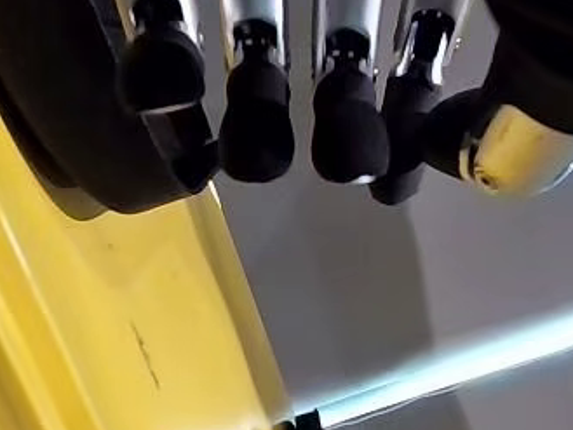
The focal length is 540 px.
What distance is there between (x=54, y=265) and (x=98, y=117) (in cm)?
4.6

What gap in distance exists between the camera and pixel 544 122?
8.0cm

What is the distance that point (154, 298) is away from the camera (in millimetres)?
246

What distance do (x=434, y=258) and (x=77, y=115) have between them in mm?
663

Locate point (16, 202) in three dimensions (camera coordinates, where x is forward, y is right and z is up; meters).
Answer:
(0.148, -0.074, 0.003)

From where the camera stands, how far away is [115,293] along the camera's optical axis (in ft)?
0.66

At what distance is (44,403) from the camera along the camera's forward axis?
0.439 ft

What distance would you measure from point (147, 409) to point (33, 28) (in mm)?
130

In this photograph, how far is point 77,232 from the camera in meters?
0.18

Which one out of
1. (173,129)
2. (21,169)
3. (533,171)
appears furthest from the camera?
(21,169)

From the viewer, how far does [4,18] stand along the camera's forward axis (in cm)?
15.5

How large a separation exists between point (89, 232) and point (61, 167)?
28mm

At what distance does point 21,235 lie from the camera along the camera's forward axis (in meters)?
0.15

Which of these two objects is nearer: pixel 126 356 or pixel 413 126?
pixel 413 126

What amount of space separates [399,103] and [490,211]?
0.67 meters

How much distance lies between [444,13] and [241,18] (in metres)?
0.05

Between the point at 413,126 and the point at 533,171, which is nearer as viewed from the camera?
the point at 533,171

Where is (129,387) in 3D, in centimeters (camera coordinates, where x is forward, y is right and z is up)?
(18.3, -5.3, -5.8)

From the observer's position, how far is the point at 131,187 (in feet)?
0.57

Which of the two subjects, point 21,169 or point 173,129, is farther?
point 21,169

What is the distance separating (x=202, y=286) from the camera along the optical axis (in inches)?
14.78

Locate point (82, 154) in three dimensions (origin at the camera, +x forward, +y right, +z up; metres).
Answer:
(0.166, -0.063, 0.019)

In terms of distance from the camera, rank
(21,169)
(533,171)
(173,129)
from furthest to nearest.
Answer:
(21,169) → (173,129) → (533,171)
